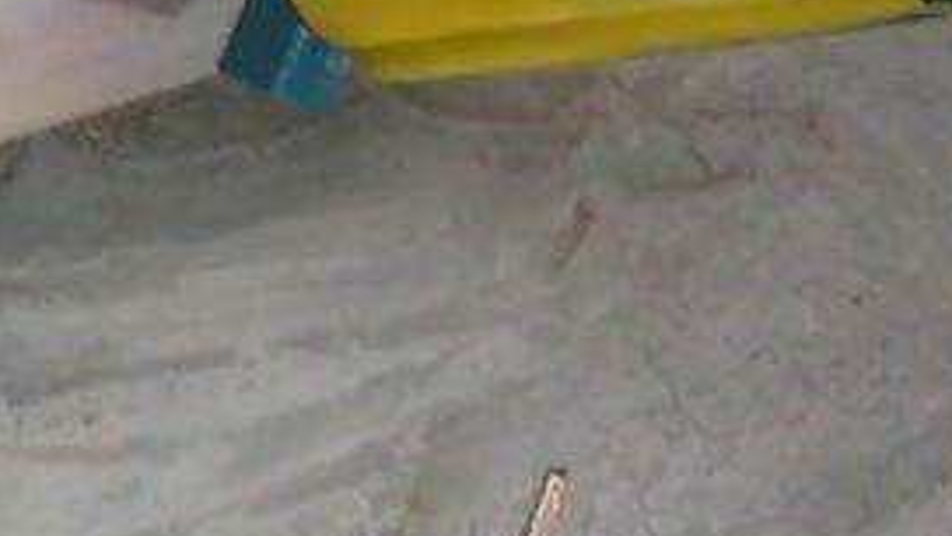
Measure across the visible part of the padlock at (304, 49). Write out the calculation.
True size: about 1.3 cm
Edges: (240, 19), (351, 71)
Size in pixels = sqrt((351 - 240)^2 + (71 - 19)^2) = 123 px
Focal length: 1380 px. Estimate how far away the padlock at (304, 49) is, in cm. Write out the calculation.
Depth = focal length * true size / size in pixels = 1380 * 1.3 / 123 = 14.6 cm
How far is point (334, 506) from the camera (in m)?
0.221
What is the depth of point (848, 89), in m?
0.368
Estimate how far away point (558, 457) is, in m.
0.253
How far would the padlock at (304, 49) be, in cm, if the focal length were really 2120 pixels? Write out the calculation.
Depth = focal length * true size / size in pixels = 2120 * 1.3 / 123 = 22.4 cm
